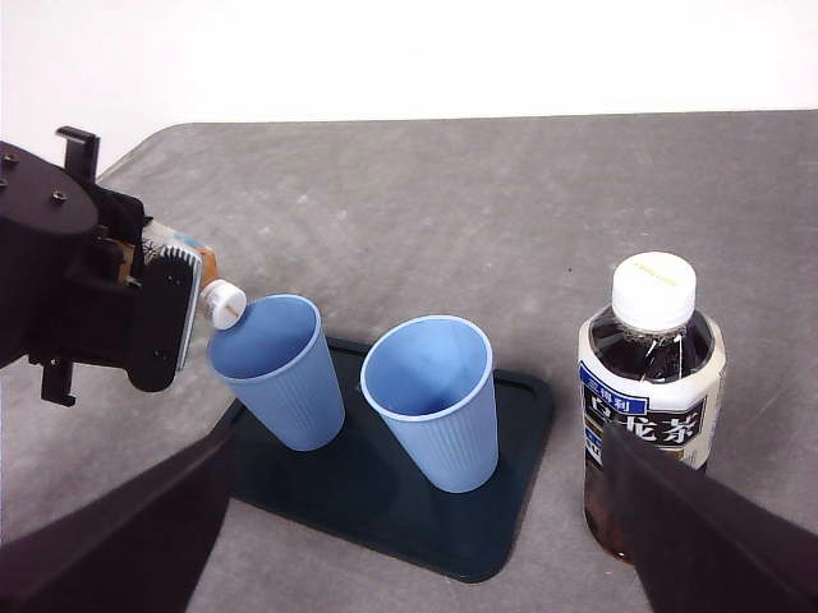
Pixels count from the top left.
After a vertical cut through the gripper's center, which piece, left or right, should I keep to hold on to the bottle @ 652,354? Right
Sweeping sideways from the photo's centre, which direction gets you to the edge without ever passing the bottle @ 652,354, right or left? Left
